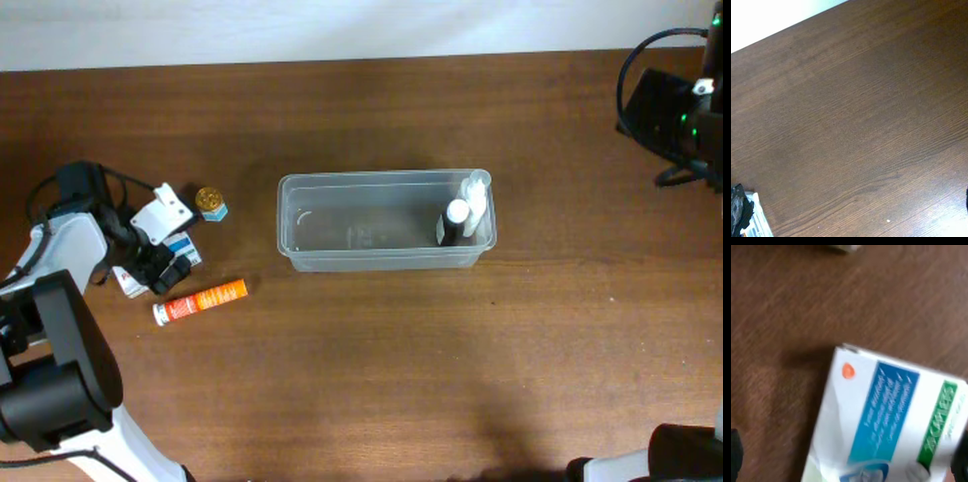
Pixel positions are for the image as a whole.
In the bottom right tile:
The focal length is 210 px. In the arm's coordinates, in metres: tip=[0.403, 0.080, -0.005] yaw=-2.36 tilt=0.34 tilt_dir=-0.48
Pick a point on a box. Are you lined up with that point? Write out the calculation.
Box: pixel (899, 409)
Where the gripper would land: (844, 439)
Gap right in the picture: about 0.021 m
Gap up in the picture: about 0.021 m
Picture right, in the arm's axes = (cos(yaw), sin(yaw)) = (cos(-2.36), sin(-2.36)) = (-0.710, -0.704)
Picture up, in the arm's axes = (-sin(yaw), cos(yaw)) = (0.704, -0.710)
Move = gap right * picture right + gap up * picture up = 0.021 * (-0.710, -0.704) + 0.021 * (0.704, -0.710) = (0.000, -0.030) m
Goal = tip + move = (0.403, 0.080) + (0.000, -0.030) = (0.403, 0.050) m
Length of the move = sqrt(0.000^2 + (-0.030)^2) = 0.030 m
Lined up (within 0.02 m)? 0.030 >= 0.02, so no
